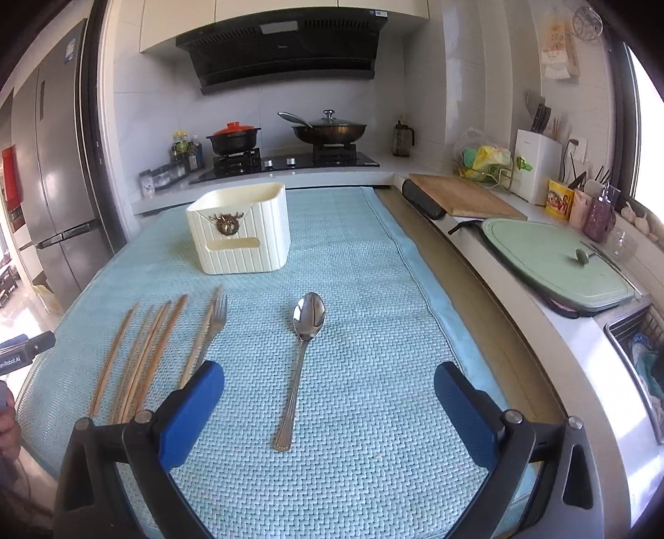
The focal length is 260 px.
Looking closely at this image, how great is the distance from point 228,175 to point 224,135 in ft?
0.667

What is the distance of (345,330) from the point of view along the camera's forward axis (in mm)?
315

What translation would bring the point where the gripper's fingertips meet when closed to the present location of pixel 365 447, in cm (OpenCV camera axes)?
(3.2, 10.9, 6.6)

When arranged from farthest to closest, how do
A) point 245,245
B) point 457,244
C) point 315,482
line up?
point 457,244
point 245,245
point 315,482

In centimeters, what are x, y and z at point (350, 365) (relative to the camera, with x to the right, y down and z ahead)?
(2.5, 8.7, 27.5)

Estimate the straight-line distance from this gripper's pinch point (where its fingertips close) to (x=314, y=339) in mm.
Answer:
181

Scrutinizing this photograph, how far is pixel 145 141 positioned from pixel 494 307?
4.465 feet

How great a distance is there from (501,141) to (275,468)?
108.9cm

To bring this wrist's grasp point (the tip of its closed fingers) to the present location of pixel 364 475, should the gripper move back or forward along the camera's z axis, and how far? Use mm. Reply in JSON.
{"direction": "forward", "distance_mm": 44}

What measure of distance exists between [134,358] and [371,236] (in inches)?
19.31

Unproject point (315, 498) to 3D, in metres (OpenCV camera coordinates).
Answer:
(-0.010, 0.175, 0.157)

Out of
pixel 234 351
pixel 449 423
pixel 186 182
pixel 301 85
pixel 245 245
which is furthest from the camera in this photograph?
pixel 301 85

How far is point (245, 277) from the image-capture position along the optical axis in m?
0.422

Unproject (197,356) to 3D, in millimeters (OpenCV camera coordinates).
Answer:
(-164, 87, 281)

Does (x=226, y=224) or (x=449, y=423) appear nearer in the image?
(x=449, y=423)

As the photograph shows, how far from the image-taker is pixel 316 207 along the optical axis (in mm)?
673

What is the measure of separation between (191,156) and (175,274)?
1020 mm

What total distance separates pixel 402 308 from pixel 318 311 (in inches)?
4.75

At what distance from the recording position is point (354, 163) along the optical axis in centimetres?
90.7

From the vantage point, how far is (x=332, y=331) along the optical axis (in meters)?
0.315

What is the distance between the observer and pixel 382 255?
46.4 cm

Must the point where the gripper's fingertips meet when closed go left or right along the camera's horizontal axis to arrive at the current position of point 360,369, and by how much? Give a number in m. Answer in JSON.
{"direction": "right", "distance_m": 0.034}

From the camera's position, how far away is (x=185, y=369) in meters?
0.263

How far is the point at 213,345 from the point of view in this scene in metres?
0.298

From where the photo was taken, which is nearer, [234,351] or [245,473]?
[245,473]

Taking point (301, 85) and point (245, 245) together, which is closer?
point (245, 245)

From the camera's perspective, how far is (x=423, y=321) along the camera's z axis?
0.323m
